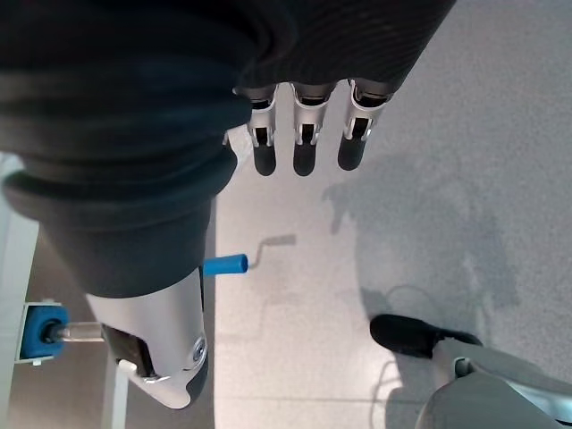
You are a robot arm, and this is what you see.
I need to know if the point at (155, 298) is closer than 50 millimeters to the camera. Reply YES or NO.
NO

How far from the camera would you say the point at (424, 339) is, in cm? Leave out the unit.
53.6

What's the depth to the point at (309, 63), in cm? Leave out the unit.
7.8

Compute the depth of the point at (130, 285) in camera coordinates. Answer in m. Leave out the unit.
0.083

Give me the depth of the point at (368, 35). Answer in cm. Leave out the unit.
7.0

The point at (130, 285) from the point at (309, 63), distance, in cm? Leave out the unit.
8.1

